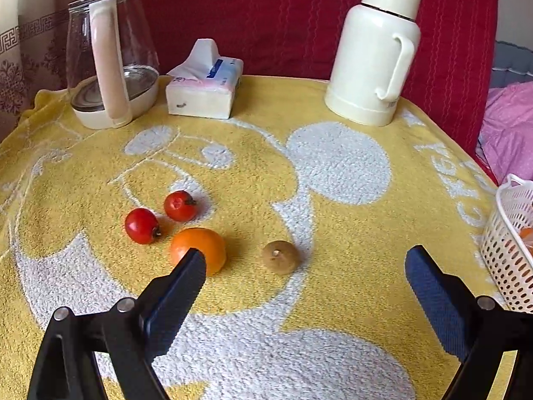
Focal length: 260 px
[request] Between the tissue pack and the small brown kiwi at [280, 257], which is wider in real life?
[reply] The tissue pack
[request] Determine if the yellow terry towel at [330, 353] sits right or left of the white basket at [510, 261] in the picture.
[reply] Left
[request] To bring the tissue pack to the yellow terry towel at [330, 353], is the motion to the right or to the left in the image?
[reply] Right
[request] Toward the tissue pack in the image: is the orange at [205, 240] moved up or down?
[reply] Up
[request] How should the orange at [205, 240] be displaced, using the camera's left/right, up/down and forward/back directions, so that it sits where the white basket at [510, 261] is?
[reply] Right by 259 mm; down by 34 mm; forward by 8 mm
